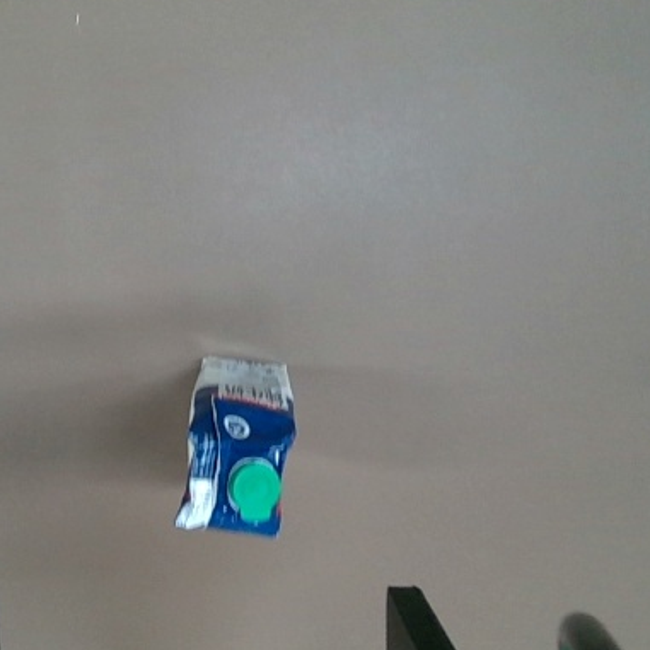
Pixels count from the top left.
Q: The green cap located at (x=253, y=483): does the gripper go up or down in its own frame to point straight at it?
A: Down.
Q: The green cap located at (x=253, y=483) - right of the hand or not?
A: yes
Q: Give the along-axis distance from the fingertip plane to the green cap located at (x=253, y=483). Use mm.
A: Roughly 233 mm.
